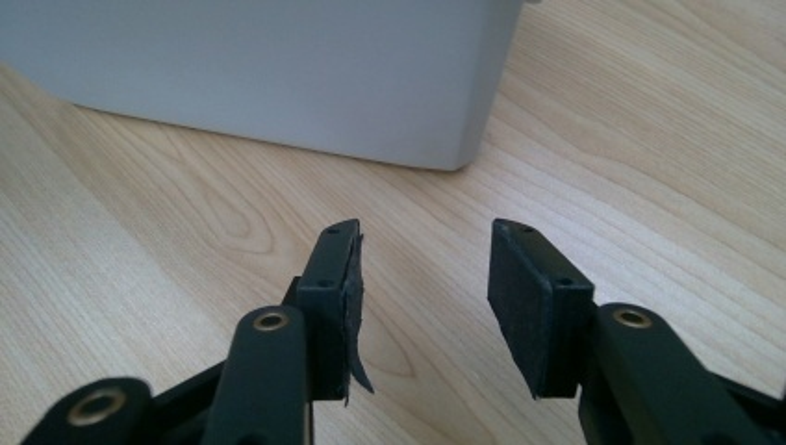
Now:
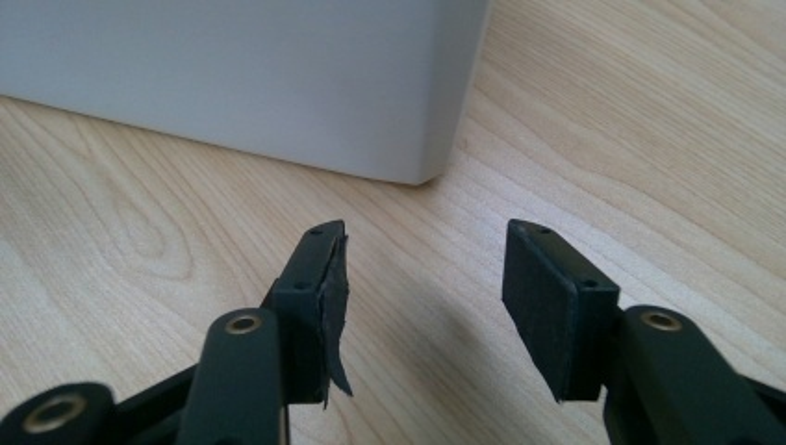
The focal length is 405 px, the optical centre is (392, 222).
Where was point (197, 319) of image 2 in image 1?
[282, 283]
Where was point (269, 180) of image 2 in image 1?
[329, 172]
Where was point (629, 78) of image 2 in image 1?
[624, 76]
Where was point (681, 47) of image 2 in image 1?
[668, 47]
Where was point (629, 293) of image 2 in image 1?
[628, 251]
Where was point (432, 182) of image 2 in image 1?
[464, 168]
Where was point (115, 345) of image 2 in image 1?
[219, 305]
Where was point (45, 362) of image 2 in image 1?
[167, 319]
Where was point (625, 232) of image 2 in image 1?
[624, 202]
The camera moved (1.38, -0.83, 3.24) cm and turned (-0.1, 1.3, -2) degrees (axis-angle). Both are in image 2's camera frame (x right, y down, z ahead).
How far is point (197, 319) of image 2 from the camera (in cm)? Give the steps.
Match in image 1: (282, 283)
Lens distortion: small
With the camera's turn undone = (282, 283) rotated by (0.1, -1.3, 2) degrees = (270, 279)
Disparity in x = 270 − 197 = 73 px
Pixels from centre = 270 − 392 = -122 px
Depth = (focal length × move right − pixels from centre × move ahead) ÷ disparity = (405 × 1.38 − (-122) × 3.24) ÷ 73 = (558.9 − (-395.28)) ÷ 73 = 954.18 ÷ 73 = 13.1 cm
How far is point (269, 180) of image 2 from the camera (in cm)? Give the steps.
Match in image 1: (329, 172)
Lens distortion: small
With the camera's turn undone = (329, 172) rotated by (0.1, -1.3, 2) degrees = (321, 169)
Disparity in x = 321 − 269 = 52 px
Pixels from centre = 321 − 392 = -71 px
Depth = (focal length × move right − pixels from centre × move ahead) ÷ disparity = (405 × 1.38 − (-71) × 3.24) ÷ 52 = (558.9 − (-230.04)) ÷ 52 = 788.94 ÷ 52 = 15.2 cm
